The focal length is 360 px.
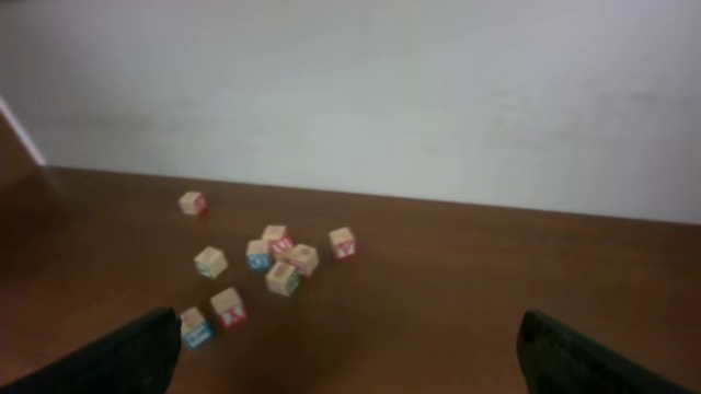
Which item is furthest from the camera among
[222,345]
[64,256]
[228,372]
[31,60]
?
[31,60]

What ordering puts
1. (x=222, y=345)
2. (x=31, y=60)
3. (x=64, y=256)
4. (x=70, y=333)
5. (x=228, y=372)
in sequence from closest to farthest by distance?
1. (x=228, y=372)
2. (x=222, y=345)
3. (x=70, y=333)
4. (x=64, y=256)
5. (x=31, y=60)

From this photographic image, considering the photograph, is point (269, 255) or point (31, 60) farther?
point (31, 60)

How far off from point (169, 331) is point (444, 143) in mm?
536

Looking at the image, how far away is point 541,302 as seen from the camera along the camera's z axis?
1.423 feet

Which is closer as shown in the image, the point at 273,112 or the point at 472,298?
the point at 472,298

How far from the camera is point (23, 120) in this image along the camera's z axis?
33.54 inches

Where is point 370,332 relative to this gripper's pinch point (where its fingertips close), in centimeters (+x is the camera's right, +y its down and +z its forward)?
(2.8, 12.7, 32.7)

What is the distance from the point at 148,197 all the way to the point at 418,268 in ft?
1.859

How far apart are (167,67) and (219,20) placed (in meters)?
0.154

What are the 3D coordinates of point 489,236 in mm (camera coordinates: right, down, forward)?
(215, 62, 539)

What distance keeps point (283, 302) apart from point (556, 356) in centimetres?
42.8

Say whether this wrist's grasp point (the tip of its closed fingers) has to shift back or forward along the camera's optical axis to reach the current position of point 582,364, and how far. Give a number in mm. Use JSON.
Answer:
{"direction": "back", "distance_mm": 25}

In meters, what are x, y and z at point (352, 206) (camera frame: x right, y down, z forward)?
(0.009, 0.018, 0.635)

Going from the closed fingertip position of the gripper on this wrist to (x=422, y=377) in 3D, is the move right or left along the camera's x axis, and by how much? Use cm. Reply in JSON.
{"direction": "right", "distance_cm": 7.9}

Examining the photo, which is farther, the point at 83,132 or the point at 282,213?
the point at 83,132

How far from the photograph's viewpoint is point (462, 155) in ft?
1.888

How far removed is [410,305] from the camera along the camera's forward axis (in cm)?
44.8

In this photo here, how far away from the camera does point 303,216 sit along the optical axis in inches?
24.65

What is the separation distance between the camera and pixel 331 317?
1.453ft

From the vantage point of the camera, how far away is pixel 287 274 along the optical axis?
1.553ft

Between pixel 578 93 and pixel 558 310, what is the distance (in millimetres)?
286

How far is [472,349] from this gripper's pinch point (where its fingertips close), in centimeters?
35.5

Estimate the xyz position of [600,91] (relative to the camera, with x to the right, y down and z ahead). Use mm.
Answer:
(334, -138, 464)

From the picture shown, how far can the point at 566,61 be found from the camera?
457 millimetres

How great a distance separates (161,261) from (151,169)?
33.5 cm

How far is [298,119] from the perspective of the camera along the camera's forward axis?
2.061 feet
